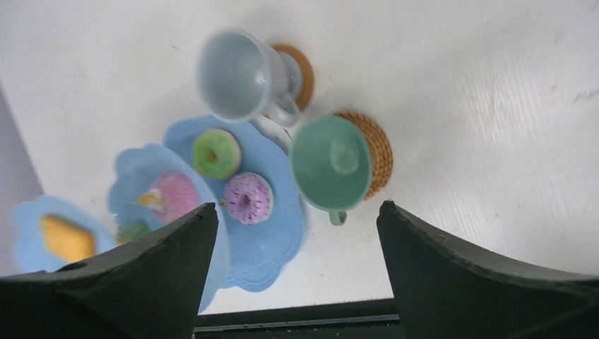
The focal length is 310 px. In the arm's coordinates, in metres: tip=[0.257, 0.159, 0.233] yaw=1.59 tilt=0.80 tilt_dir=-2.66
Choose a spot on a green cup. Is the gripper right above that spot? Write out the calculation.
Green cup: pixel (329, 153)
Going straight down, the gripper lands at: (369, 163)
Offset right in the picture ~ -0.054 m
Offset up in the picture ~ 0.003 m
Picture right, in the arm's axes = (cos(yaw), sin(yaw)) = (cos(1.59), sin(1.59)) = (-0.019, 1.000)
Picture up, in the arm's axes = (-sin(yaw), cos(yaw)) = (-1.000, -0.019)
Move = offset right * picture right + offset up * picture up = -0.054 * (-0.019, 1.000) + 0.003 * (-1.000, -0.019) = (-0.002, -0.054) m
New position = tip + move = (0.257, 0.159) + (-0.002, -0.054) = (0.255, 0.105) m
Length of the move = sqrt((-0.002)**2 + (-0.054)**2) = 0.054 m
Lined up (within 0.02 m)? 0.054 >= 0.02, so no
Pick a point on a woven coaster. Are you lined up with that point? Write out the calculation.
Woven coaster: pixel (379, 146)
Going straight down, the gripper lands at: (369, 163)
Offset right in the picture ~ 0.000 m
Offset up in the picture ~ 0.012 m
Picture right, in the arm's axes = (cos(yaw), sin(yaw)) = (cos(1.59), sin(1.59)) = (-0.019, 1.000)
Picture up, in the arm's axes = (-sin(yaw), cos(yaw)) = (-1.000, -0.019)
Move = offset right * picture right + offset up * picture up = 0.000 * (-0.019, 1.000) + 0.012 * (-1.000, -0.019) = (-0.012, 0.000) m
New position = tip + move = (0.257, 0.159) + (-0.012, 0.000) = (0.245, 0.159) m
Length of the move = sqrt((-0.012)**2 + 0.000**2) = 0.012 m
Lined up (within 0.02 m)? 0.012 < 0.02, so yes
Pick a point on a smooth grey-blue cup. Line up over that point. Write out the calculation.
Smooth grey-blue cup: pixel (248, 75)
Going straight down, the gripper lands at: (369, 163)
Offset right in the picture ~ -0.129 m
Offset up in the picture ~ 0.087 m
Picture right, in the arm's axes = (cos(yaw), sin(yaw)) = (cos(1.59), sin(1.59)) = (-0.019, 1.000)
Picture up, in the arm's axes = (-sin(yaw), cos(yaw)) = (-1.000, -0.019)
Move = offset right * picture right + offset up * picture up = -0.129 * (-0.019, 1.000) + 0.087 * (-1.000, -0.019) = (-0.085, -0.131) m
New position = tip + move = (0.257, 0.159) + (-0.085, -0.131) = (0.172, 0.028) m
Length of the move = sqrt((-0.085)**2 + (-0.131)**2) = 0.156 m
Lined up already (within 0.02 m)? 0.156 >= 0.02, so no
